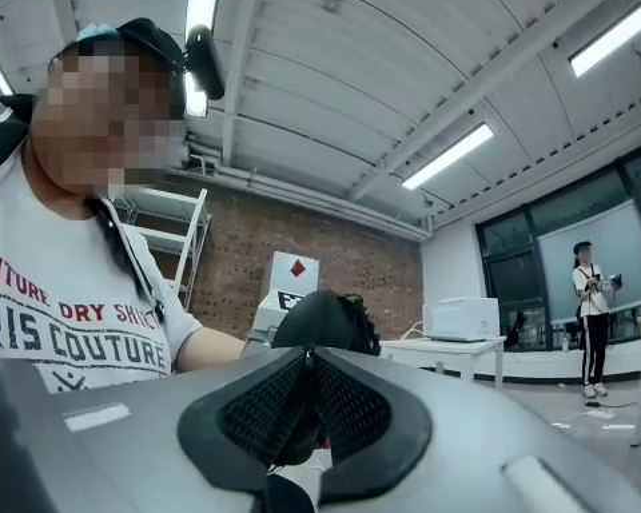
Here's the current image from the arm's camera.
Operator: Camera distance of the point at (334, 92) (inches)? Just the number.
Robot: 65.2
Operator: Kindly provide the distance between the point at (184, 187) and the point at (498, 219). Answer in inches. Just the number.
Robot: 187.5
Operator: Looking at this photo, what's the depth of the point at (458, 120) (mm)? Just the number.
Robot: 1675
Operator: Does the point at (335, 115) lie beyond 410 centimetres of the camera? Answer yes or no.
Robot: no
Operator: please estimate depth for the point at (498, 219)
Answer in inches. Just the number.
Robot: 104.9
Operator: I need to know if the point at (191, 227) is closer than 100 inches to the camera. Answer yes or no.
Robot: yes
